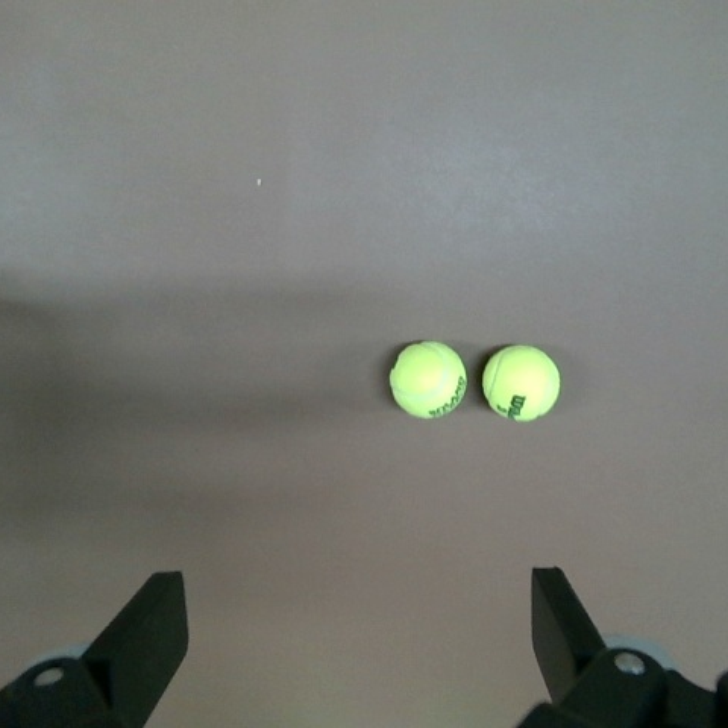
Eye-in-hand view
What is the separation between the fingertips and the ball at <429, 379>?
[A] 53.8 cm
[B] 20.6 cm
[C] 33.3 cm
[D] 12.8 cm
[C]
